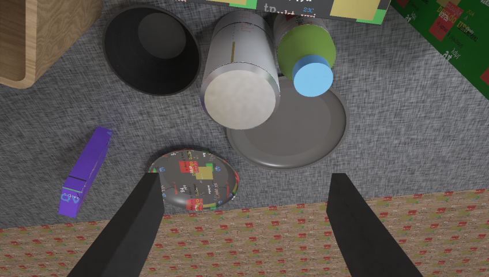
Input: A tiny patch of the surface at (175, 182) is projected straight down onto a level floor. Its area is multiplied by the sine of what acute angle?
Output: 90°
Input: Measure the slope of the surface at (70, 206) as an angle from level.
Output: 0°
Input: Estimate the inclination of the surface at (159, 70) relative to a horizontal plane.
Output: 64°
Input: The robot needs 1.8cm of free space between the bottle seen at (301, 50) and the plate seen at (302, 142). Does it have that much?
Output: yes
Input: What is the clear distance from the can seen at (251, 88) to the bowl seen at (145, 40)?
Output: 0.7cm
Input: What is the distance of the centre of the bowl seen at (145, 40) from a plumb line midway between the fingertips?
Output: 10.1cm
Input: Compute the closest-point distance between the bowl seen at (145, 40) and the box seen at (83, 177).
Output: 11.9cm
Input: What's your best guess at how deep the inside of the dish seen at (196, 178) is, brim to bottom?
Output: 1.7cm
